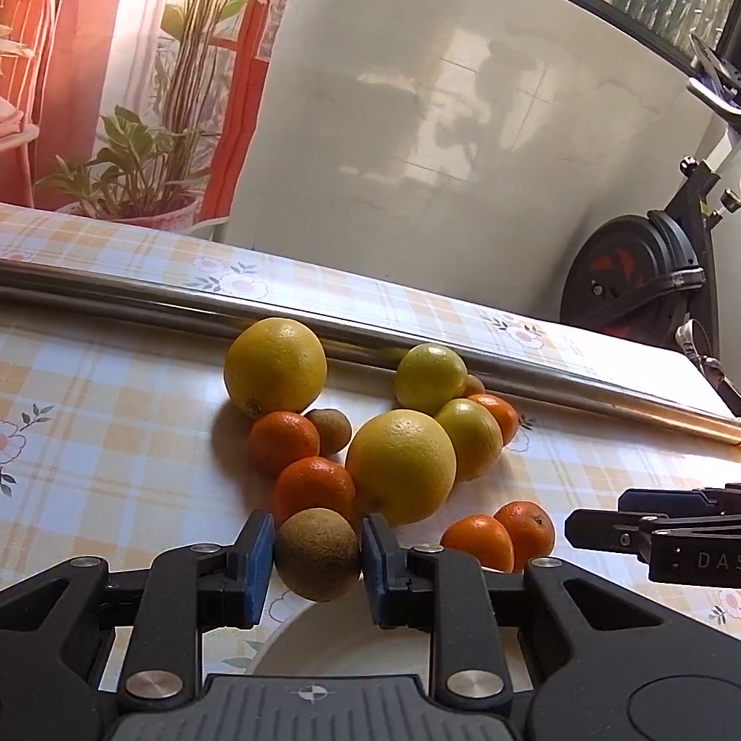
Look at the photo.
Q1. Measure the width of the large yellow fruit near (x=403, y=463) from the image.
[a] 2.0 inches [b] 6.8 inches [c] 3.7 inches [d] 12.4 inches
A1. a

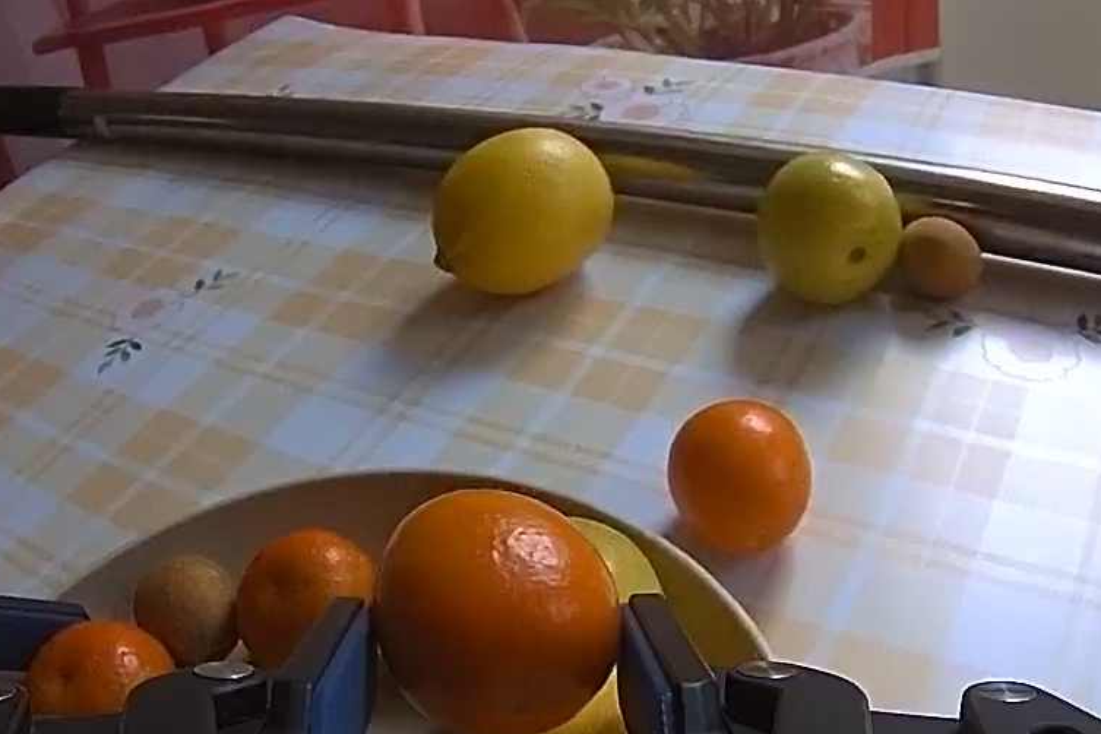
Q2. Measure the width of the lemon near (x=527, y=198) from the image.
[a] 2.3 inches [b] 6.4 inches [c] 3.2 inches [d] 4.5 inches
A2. a

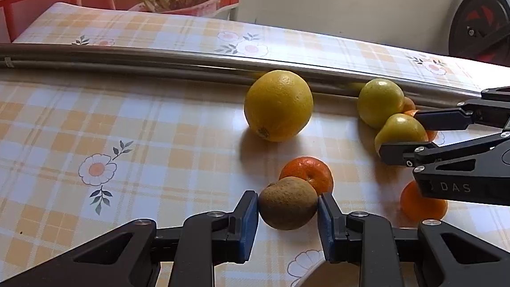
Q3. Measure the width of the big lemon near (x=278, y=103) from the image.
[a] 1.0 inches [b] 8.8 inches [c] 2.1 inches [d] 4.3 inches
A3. c

